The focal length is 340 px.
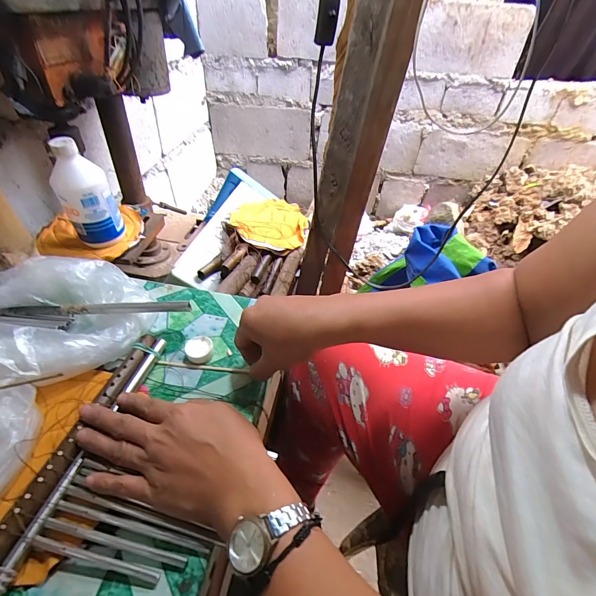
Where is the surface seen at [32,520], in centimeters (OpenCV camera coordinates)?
(-20.0, 16.8, 25.2)

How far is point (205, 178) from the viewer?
137.3 centimetres

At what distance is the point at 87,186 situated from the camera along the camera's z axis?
1.636ft

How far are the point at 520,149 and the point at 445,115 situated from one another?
0.321 metres

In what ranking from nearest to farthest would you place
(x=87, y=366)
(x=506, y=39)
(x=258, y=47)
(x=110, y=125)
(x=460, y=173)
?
(x=87, y=366) → (x=110, y=125) → (x=506, y=39) → (x=258, y=47) → (x=460, y=173)

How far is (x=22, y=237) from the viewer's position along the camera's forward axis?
0.416 meters

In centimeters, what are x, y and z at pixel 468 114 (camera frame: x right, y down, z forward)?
(62.4, -67.0, 122.5)

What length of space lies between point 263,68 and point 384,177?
2.018 ft

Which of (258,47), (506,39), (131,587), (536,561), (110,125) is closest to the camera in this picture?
(536,561)

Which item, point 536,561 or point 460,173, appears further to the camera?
point 460,173

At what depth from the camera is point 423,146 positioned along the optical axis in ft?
4.285

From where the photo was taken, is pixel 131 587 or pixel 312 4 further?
pixel 312 4

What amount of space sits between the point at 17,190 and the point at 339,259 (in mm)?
586

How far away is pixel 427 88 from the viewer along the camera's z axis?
1.191 m

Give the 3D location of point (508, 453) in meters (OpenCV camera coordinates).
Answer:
(0.139, 0.103, 0.222)

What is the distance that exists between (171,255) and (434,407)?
66.4 cm

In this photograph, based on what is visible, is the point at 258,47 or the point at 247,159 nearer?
the point at 258,47

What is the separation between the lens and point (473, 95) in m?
1.187

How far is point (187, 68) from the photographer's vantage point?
113.2 cm

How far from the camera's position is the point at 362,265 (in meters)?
1.278

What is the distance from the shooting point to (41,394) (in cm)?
33.1

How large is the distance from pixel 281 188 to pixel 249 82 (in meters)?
0.415

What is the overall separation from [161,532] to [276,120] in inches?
54.18
